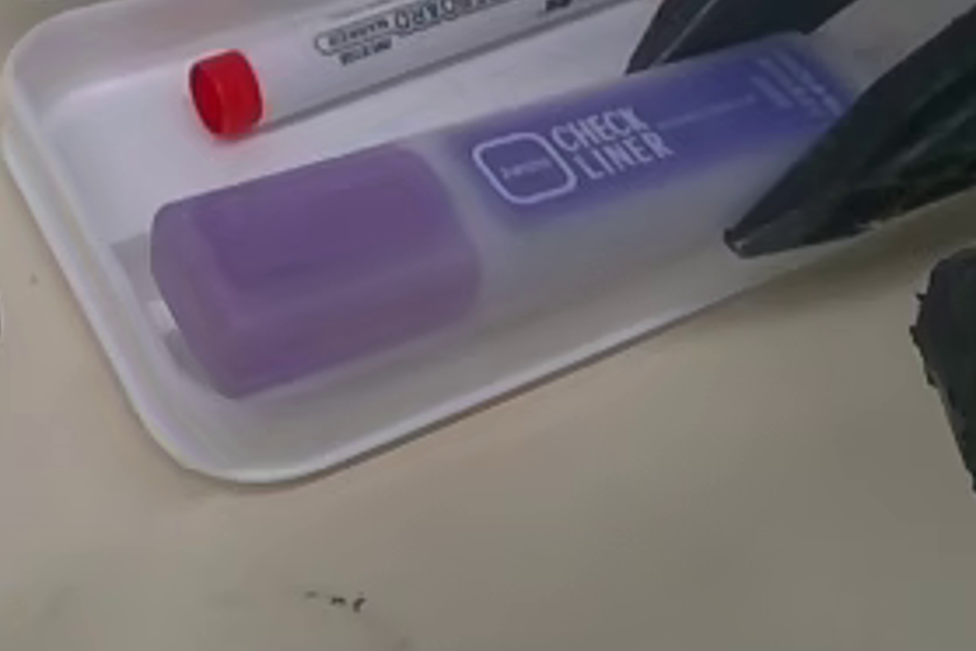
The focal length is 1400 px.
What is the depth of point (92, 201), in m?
0.224
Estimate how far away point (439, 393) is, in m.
0.207
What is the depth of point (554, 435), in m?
0.207
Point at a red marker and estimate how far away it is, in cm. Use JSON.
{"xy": [306, 64], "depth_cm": 24.1}
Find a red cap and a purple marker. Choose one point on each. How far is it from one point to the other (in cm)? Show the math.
Red cap: at (229, 99), depth ~ 22.8 cm
Purple marker: at (299, 274), depth ~ 18.3 cm
Gap in the image plane ~ 2.9 cm
Depth gap = 22.8 - 18.3 = 4.5 cm
Total distance = sqrt(gap in the image plane**2 + depth gap**2) = sqrt(2.9**2 + 4.5**2) = 5.4 cm
